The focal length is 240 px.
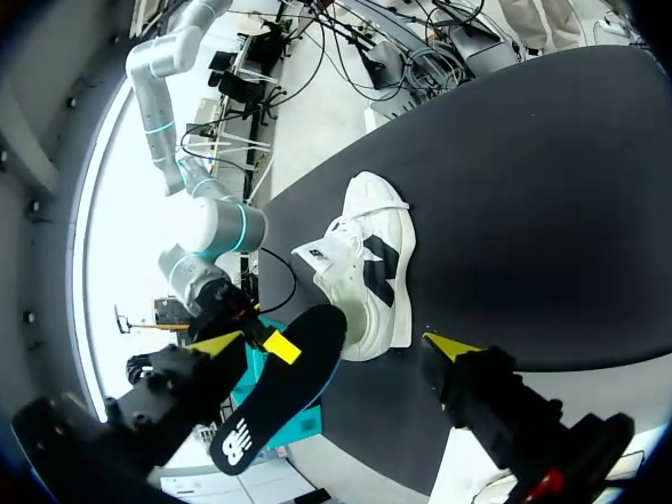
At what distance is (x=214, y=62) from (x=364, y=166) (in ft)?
15.520

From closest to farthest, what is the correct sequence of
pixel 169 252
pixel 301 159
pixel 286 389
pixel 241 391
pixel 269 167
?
pixel 286 389 < pixel 169 252 < pixel 241 391 < pixel 301 159 < pixel 269 167

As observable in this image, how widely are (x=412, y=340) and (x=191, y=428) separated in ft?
1.106

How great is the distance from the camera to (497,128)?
234 mm

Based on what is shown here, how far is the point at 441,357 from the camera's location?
0.078 meters

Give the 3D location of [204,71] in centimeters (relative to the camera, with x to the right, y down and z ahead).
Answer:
(-235.8, -328.3, 293.6)

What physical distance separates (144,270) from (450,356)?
130.82 inches

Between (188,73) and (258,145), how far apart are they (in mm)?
2269

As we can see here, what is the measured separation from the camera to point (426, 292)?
32.5cm

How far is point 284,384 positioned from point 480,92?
1.521ft

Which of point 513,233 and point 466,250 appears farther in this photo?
point 466,250

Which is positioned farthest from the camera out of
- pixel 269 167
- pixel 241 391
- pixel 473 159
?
pixel 269 167

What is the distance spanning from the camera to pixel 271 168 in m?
2.840

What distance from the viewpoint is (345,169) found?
19.05 inches

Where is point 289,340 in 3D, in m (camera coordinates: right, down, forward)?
(-0.056, 0.107, 0.275)

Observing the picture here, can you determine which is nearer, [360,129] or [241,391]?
[241,391]

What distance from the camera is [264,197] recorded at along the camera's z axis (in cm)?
296.2

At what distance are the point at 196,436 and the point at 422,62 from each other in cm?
445.6

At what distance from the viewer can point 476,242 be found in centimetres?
27.0

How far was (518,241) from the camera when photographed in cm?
22.4

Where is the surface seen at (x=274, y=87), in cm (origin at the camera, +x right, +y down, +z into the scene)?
(-90.9, -249.9, 294.8)

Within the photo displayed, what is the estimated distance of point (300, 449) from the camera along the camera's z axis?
2.131 m

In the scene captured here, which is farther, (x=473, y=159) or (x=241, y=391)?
(x=241, y=391)
